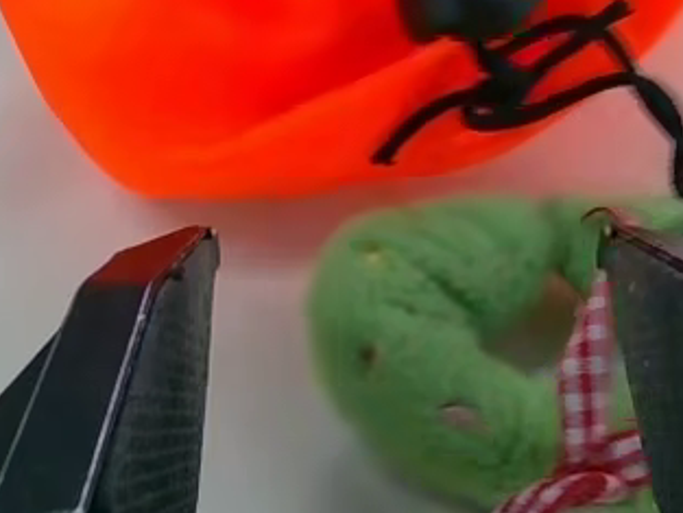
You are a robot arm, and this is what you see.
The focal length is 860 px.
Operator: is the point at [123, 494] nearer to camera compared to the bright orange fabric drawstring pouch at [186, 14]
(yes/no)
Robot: yes
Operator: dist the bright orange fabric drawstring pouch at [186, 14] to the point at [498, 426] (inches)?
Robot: 3.2 inches
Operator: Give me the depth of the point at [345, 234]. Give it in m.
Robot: 0.133 metres
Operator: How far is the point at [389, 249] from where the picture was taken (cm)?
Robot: 13.2 centimetres
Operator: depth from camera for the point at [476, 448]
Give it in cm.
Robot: 12.2 centimetres
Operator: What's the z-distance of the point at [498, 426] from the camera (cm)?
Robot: 12.1 centimetres
